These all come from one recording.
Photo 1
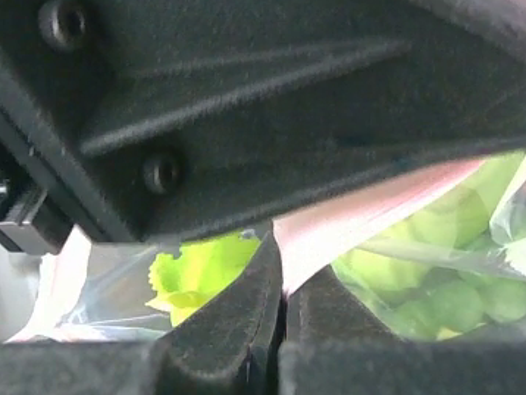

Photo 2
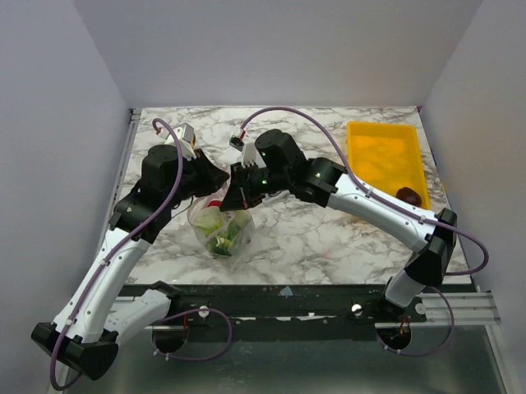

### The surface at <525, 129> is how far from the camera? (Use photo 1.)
3.4 inches

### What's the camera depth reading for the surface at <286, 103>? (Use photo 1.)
3.6 inches

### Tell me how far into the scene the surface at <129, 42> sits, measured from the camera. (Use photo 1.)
3.4 inches

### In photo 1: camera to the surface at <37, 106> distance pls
3.2 inches

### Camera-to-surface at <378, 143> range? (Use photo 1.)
3.7 inches

